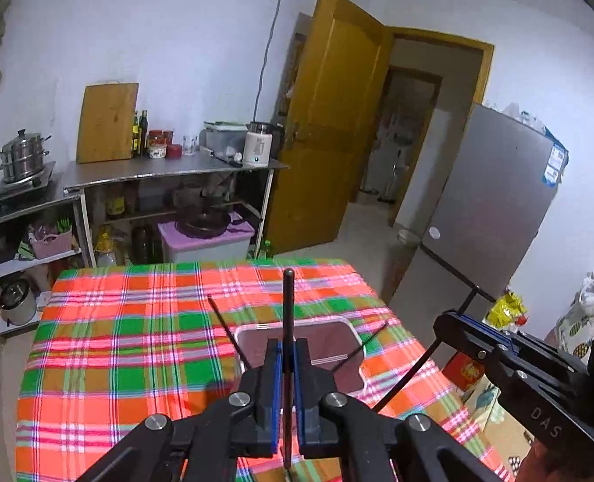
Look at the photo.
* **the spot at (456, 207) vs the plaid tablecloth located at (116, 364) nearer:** The plaid tablecloth located at (116, 364)
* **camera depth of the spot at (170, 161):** 127.7cm
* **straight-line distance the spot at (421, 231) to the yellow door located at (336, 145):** 169.7cm
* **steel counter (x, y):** (169, 173)
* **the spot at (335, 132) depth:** 179.0cm
